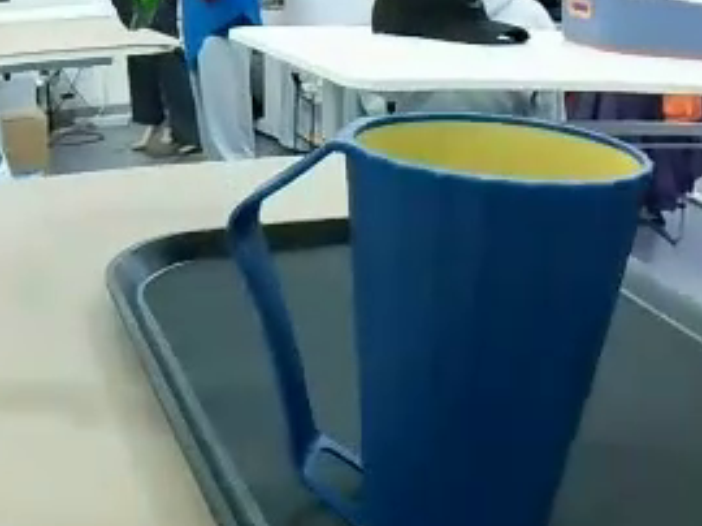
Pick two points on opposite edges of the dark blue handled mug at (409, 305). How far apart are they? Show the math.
Physical size ≈ 12.4 cm
Edges: (350, 525), (462, 115)
Size in pixels = √((462 - 350)² + (525 - 115)²) = 425 px
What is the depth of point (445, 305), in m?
0.215
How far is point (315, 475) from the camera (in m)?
0.296
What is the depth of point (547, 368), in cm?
22.2
